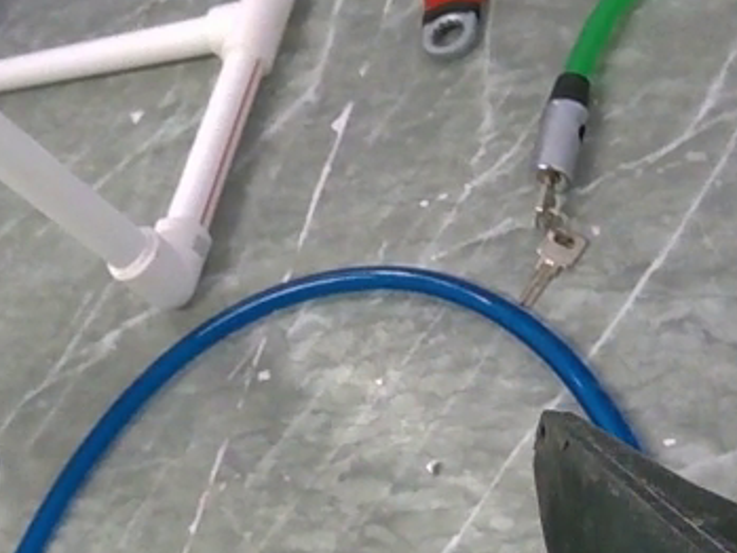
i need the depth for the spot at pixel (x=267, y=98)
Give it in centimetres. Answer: The camera is 58.5cm from the spot at pixel (x=267, y=98).
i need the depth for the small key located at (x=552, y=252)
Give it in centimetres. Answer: The camera is 43.1cm from the small key located at (x=552, y=252).
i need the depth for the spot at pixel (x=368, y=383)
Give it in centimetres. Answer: The camera is 44.2cm from the spot at pixel (x=368, y=383).
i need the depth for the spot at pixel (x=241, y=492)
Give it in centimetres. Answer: The camera is 44.1cm from the spot at pixel (x=241, y=492).
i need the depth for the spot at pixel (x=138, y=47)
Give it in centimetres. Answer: The camera is 64.3cm from the spot at pixel (x=138, y=47).
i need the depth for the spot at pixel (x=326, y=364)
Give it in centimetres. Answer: The camera is 45.8cm from the spot at pixel (x=326, y=364).
